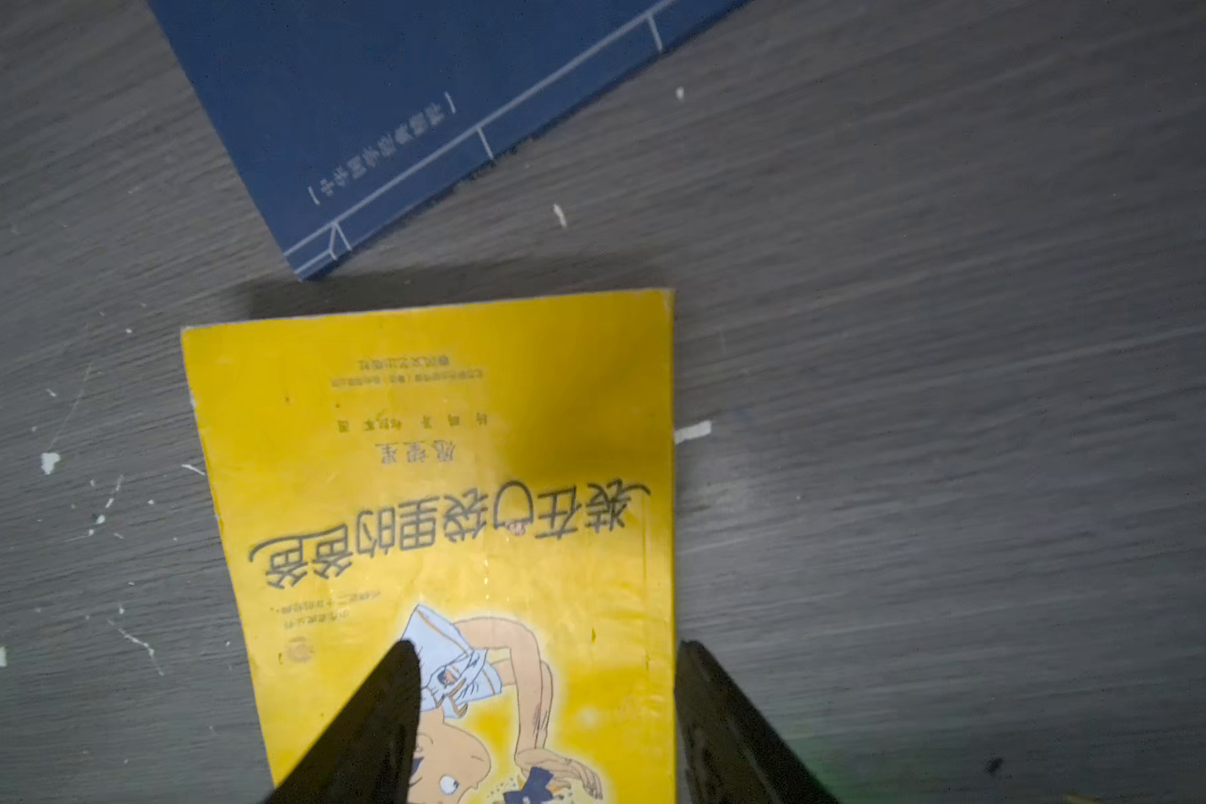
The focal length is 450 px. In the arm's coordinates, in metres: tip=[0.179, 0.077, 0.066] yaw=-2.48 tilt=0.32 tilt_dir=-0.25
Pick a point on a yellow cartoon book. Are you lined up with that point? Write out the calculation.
Yellow cartoon book: at (439, 453)
Going straight down, the gripper lands at: (572, 555)
Gap right in the picture ≈ -0.040 m
Gap up in the picture ≈ 0.029 m
Picture right, in the arm's axes = (cos(yaw), sin(yaw)) = (cos(-2.48), sin(-2.48)) = (-0.789, -0.614)
Picture up, in the arm's axes = (-sin(yaw), cos(yaw)) = (0.614, -0.789)
Move = gap right * picture right + gap up * picture up = -0.040 * (-0.789, -0.614) + 0.029 * (0.614, -0.789) = (0.049, 0.002) m
Target = tip + move = (0.179, 0.077) + (0.049, 0.002) = (0.228, 0.079) m
Length of the move = sqrt(0.049^2 + 0.002^2) = 0.049 m
Lined up (within 0.02 m)? 0.049 >= 0.02, so no
